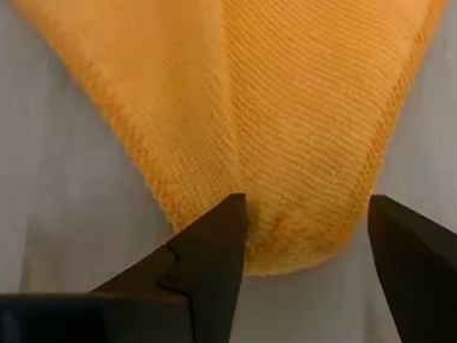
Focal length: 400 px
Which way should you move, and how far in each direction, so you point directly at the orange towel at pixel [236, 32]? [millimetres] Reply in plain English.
Correction is 21 mm to the left and 46 mm up.
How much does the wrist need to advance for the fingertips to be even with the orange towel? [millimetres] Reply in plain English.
Roughly 21 mm ahead of the tips.
